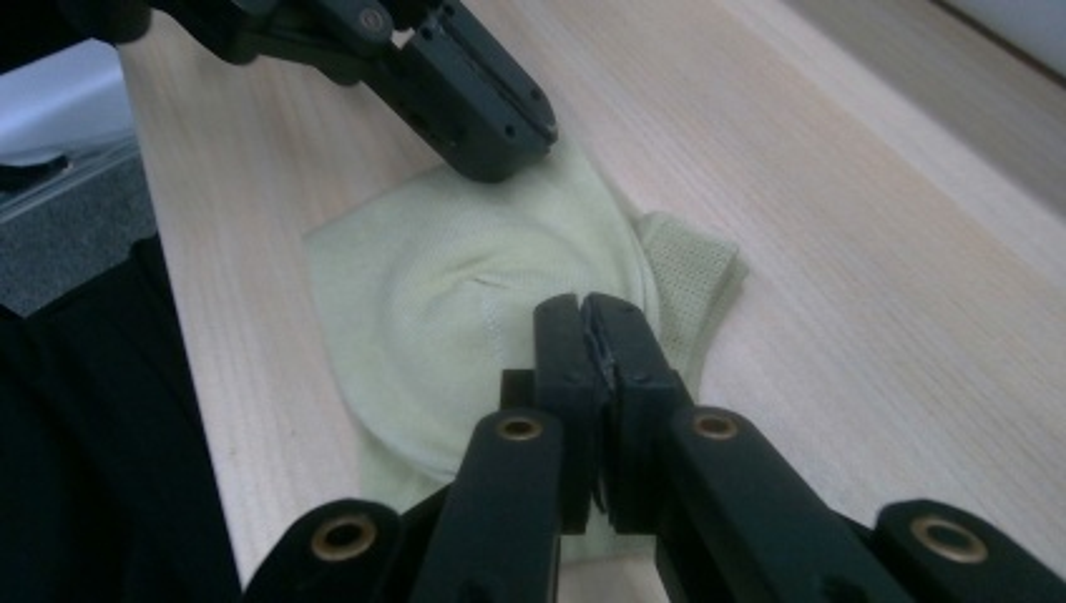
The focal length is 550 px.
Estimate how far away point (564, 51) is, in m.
0.178
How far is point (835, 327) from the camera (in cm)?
12.7
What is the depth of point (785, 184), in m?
0.145
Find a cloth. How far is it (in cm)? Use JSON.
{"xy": [438, 265], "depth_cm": 14.4}
